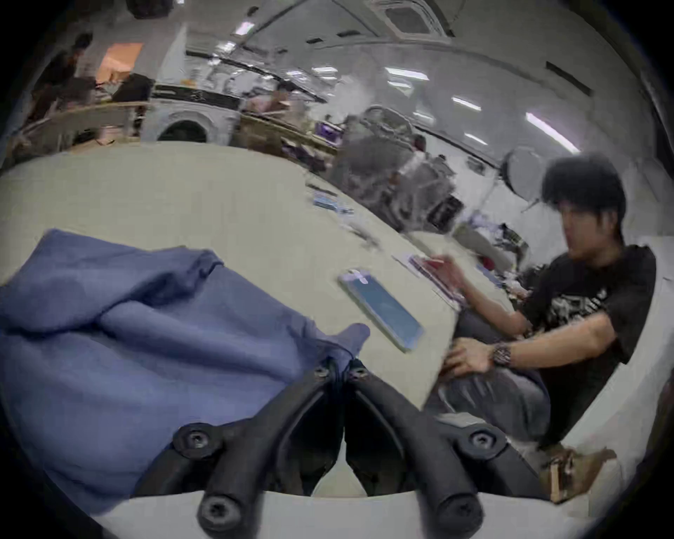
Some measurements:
**Along the viewing direction, how far away is the spot at 441,338?**
30.3 centimetres

**Give me the direct distance from the spot at 384,128 to the spot at 441,338.**
122.6 centimetres

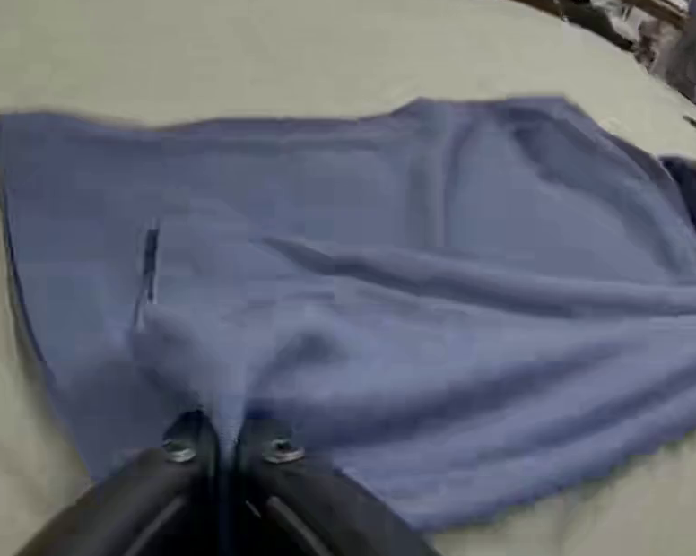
**Along the viewing direction, how far away is the spot at 257,173?**
27.4 centimetres

**Give me the direct distance from the spot at 257,173 to the spot at 213,202.**
4.7 centimetres

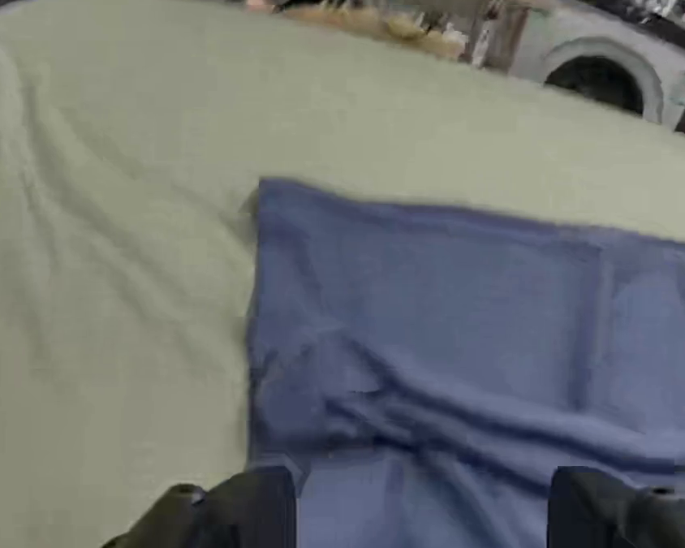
**Along the viewing direction, how far away is the spot at 349,370?**
22.1 centimetres

**Give me the direct distance from the spot at 349,370 to the spot at 324,378.**
1.4 centimetres

